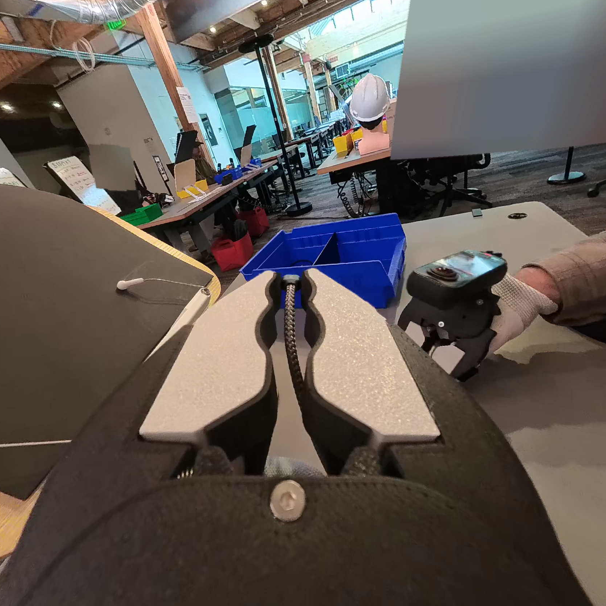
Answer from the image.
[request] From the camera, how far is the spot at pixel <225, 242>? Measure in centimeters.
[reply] 289.6 cm
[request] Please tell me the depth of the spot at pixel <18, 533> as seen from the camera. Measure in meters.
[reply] 0.163 m
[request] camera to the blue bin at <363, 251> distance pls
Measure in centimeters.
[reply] 67.8 cm
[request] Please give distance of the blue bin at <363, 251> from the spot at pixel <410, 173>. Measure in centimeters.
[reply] 253.8 cm
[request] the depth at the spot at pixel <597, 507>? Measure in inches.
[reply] 9.6 in
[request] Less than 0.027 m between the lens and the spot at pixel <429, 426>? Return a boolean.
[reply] False
